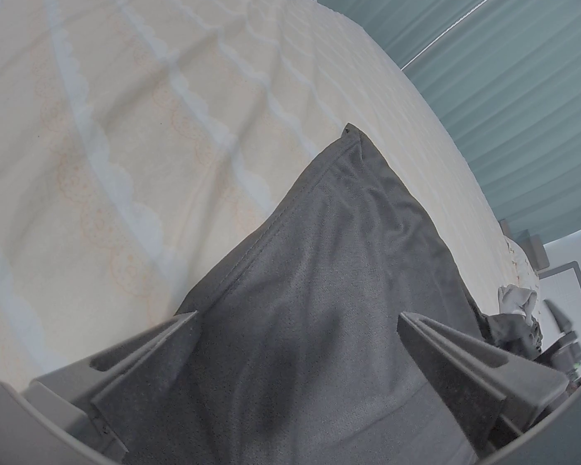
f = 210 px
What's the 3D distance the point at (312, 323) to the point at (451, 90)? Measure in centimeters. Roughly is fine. 161
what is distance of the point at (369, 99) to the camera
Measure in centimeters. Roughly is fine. 32
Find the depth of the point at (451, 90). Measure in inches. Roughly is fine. 38
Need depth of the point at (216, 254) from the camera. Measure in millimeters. 114
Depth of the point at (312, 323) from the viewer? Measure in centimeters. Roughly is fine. 12
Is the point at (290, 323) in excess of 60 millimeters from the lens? yes
